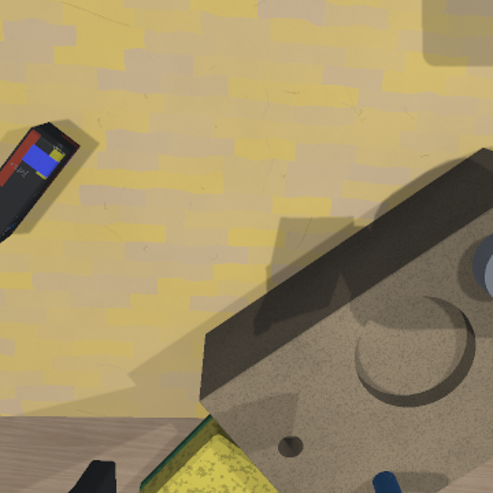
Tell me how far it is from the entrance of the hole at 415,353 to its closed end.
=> Approx. 0.9 cm.
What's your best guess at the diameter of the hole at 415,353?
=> Approx. 5.1 cm.
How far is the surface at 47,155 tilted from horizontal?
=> Approx. 0 degrees.
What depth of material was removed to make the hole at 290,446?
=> Approx. 1.3 cm.
